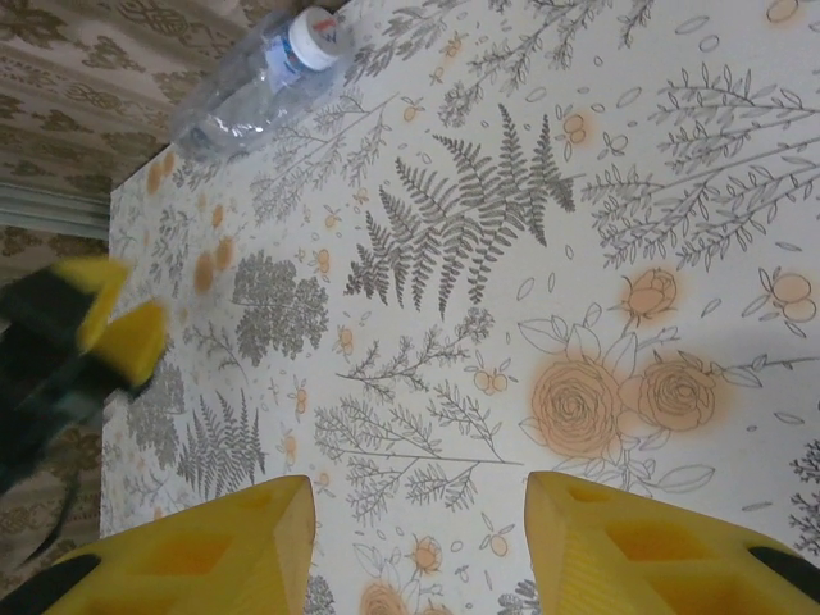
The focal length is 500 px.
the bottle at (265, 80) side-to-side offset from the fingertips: Left by 0.098 meters
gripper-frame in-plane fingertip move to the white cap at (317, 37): Left by 0.058 meters / up by 0.093 meters
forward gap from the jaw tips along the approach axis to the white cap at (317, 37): 0.277 meters
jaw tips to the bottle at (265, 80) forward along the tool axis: 0.298 meters
